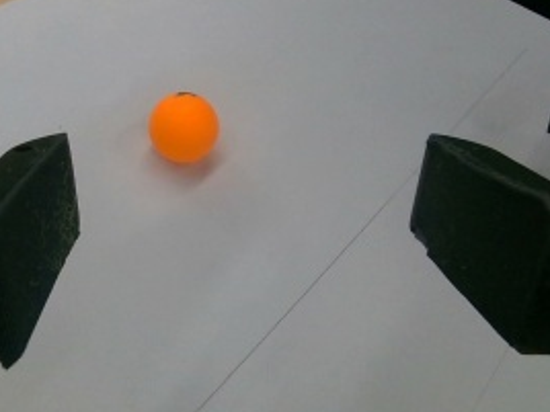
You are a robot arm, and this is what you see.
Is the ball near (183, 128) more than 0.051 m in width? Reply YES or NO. NO
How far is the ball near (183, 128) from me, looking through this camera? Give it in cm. It's 24.0 cm away.
